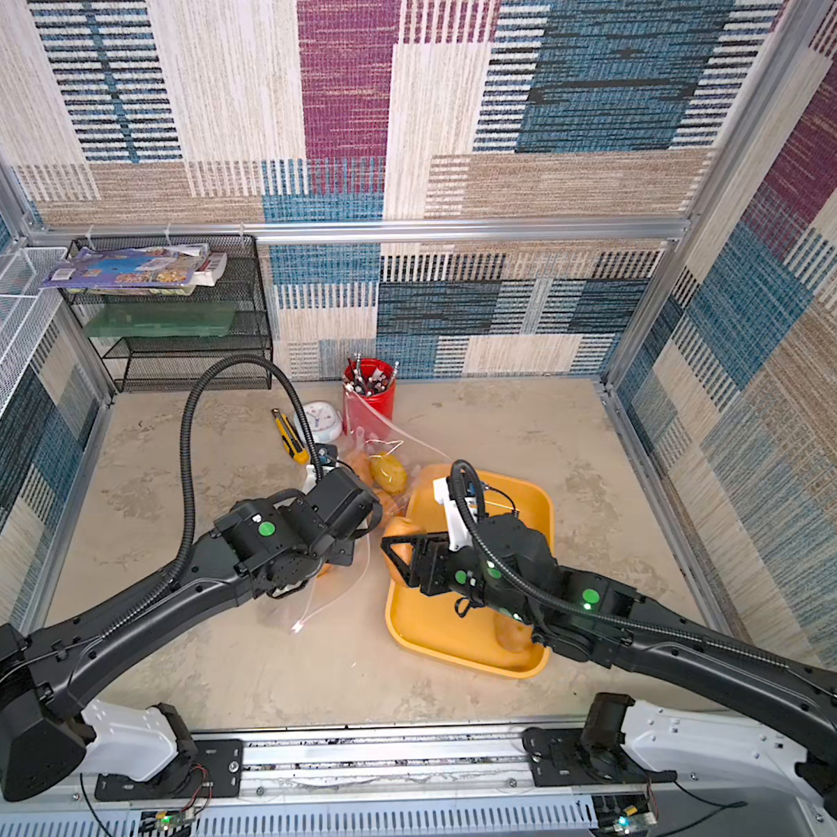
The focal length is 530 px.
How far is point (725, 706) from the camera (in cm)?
47.3
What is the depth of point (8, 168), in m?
0.868
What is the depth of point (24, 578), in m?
0.948
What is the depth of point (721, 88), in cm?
80.4
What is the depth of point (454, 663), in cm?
77.5
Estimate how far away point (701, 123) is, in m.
0.841
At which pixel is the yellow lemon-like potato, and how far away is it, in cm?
(389, 474), 95.9 cm
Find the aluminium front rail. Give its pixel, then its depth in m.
(438, 782), 0.742 m
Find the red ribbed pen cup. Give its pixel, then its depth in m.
(369, 383), 1.013 m
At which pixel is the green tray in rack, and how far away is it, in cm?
(165, 319), 98.3 cm
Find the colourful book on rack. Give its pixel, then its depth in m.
(160, 268), 0.832 m
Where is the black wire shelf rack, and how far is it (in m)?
(172, 312), 1.058 m
